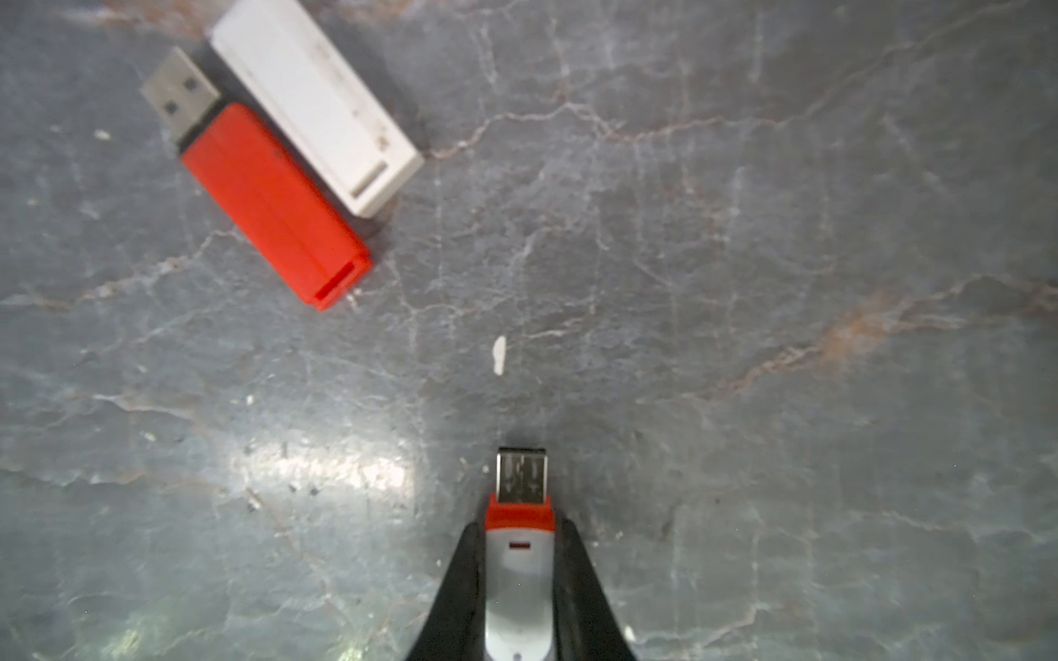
[request] Estimate the true distance between the bare metal plug at pixel (521, 475) and the red drive at pixel (275, 211).
[reply] 0.076 m
[request] the bare metal plug how wide
[reply] 0.012 m
